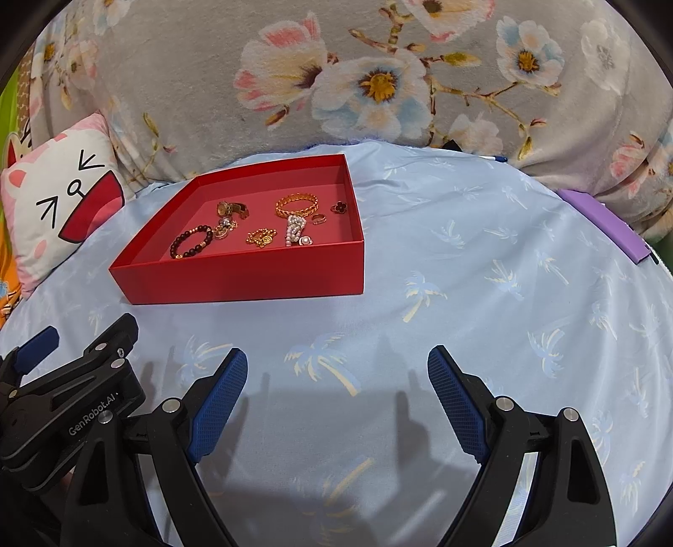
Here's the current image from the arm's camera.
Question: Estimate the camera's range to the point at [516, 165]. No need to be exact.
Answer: Measured from the camera, the point at [516, 165] is 0.41 metres away.

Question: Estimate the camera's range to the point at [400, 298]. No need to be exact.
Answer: Measured from the camera, the point at [400, 298] is 0.20 metres away.

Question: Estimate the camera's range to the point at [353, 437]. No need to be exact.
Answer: Measured from the camera, the point at [353, 437] is 0.12 metres away.

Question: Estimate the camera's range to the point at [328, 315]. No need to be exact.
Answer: Measured from the camera, the point at [328, 315] is 0.19 metres away.

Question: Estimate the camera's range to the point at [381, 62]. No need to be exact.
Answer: Measured from the camera, the point at [381, 62] is 0.32 metres away.

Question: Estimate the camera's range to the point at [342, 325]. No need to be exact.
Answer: Measured from the camera, the point at [342, 325] is 0.18 metres away.

